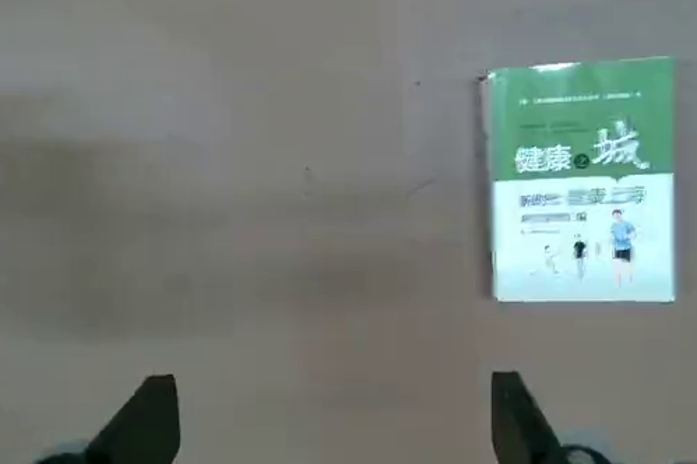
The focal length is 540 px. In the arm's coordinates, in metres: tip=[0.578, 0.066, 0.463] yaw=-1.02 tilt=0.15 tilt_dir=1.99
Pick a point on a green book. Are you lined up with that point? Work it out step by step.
Green book: at (581, 179)
Spot straight below the gripper: (423, 196)
Gap right in the image ≈ 0.159 m
Gap up in the image ≈ 0.023 m
Image right, in the arm's axes = (cos(yaw), sin(yaw)) = (cos(-1.02), sin(-1.02)) = (0.523, -0.852)
Image up, in the arm's axes = (-sin(yaw), cos(yaw)) = (0.852, 0.523)
Move = gap right × image right + gap up × image up = 0.159 × (0.523, -0.852) + 0.023 × (0.852, 0.523) = (0.103, -0.123) m
Goal = tip + move = (0.578, 0.066) + (0.103, -0.123) = (0.681, -0.057) m
Distance to move = √(0.103² + (-0.123)²) = 0.160 m
Lined up (within 0.02 m)? 0.160 ≥ 0.02, so no
